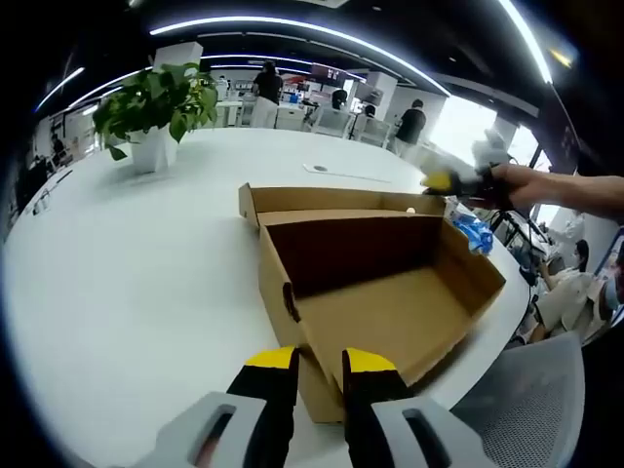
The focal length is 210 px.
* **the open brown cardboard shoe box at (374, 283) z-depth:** 24.4 cm.
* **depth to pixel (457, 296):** 25.6 cm.
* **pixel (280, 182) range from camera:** 43.0 cm.
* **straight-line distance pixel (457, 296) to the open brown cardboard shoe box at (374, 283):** 14.4 cm.
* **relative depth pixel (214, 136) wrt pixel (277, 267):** 52.3 cm.
